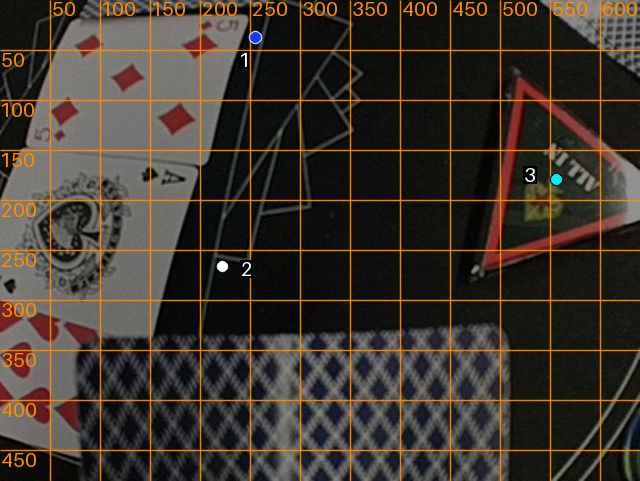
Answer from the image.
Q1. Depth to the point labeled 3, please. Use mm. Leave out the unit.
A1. 151

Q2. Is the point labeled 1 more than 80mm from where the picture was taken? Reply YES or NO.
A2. YES

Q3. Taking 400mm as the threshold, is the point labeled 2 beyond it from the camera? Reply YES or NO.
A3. NO

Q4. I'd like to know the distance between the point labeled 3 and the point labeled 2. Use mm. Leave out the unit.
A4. 106

